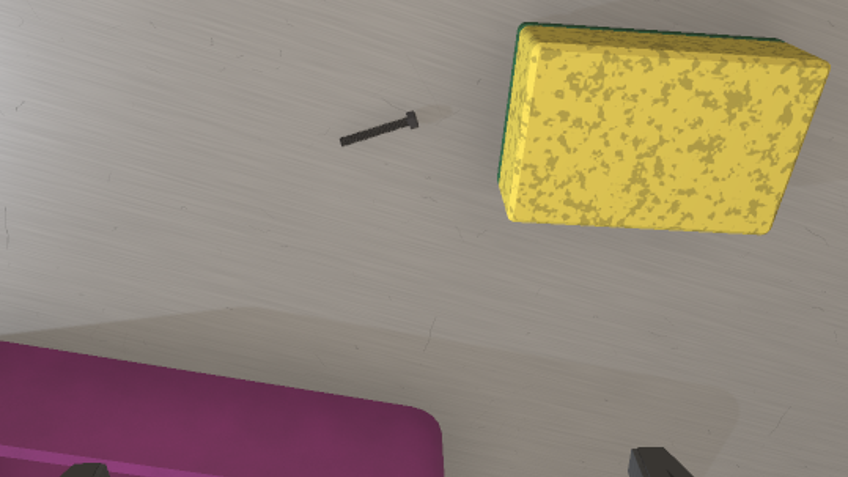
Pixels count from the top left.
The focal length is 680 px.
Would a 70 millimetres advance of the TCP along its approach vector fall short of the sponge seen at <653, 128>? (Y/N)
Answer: Y
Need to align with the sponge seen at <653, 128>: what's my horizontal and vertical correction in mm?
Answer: Right: 90 millimetres / up: 15 millimetres
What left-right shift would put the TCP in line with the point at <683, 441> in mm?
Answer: Right: 150 millimetres
